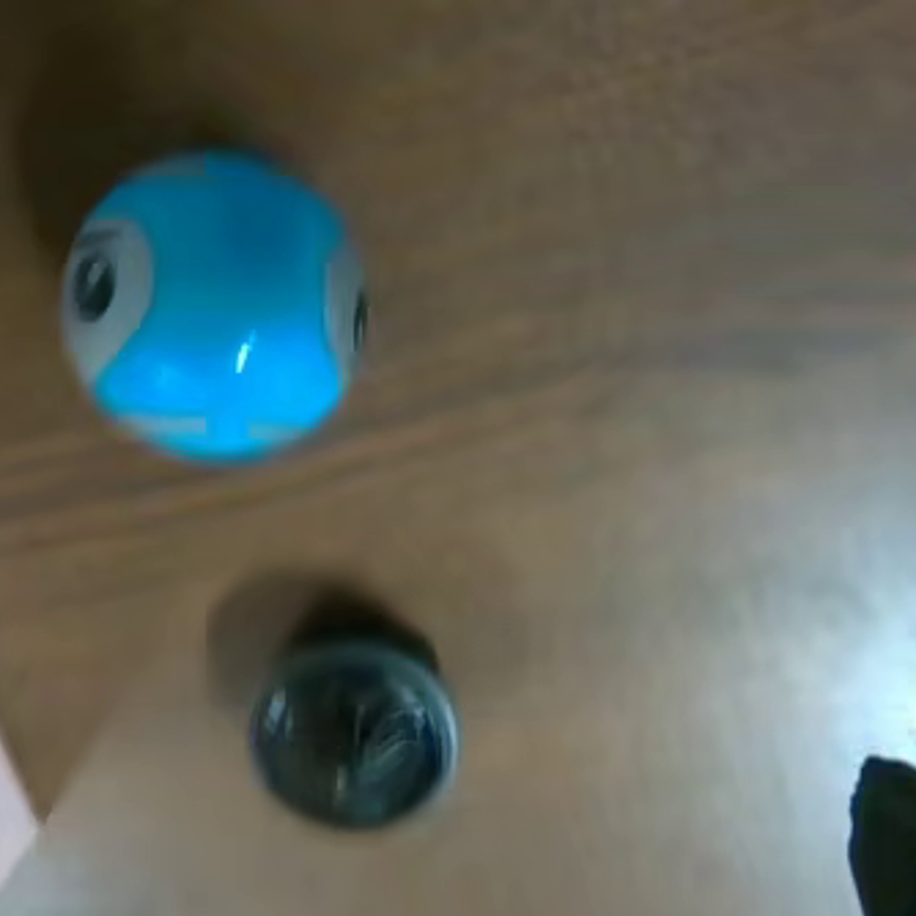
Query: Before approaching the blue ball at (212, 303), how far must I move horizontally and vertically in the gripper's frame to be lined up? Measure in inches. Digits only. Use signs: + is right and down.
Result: (-1.1, -1.4)
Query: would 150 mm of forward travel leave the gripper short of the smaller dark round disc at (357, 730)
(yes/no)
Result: no
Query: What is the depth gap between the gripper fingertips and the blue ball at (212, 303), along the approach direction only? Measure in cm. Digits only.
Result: 8.4
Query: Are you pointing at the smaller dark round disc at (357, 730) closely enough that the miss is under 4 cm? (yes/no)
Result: no
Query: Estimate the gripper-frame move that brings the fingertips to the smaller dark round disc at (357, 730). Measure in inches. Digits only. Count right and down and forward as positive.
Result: (-0.2, 2.7, 3.9)
